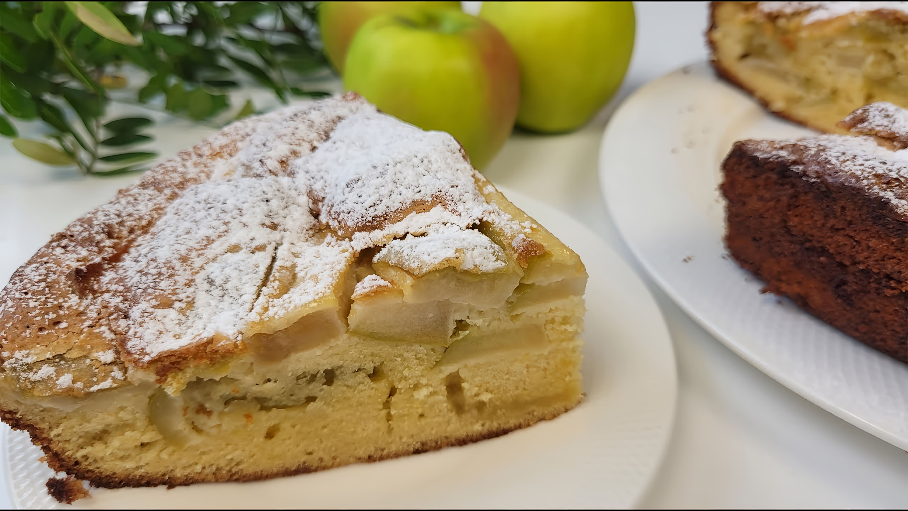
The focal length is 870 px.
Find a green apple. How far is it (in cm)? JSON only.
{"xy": [439, 75], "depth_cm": 34.4}
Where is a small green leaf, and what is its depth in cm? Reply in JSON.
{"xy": [42, 152], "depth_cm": 35.5}
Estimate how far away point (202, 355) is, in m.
0.24
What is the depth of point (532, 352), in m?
0.27
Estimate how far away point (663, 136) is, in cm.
37.2
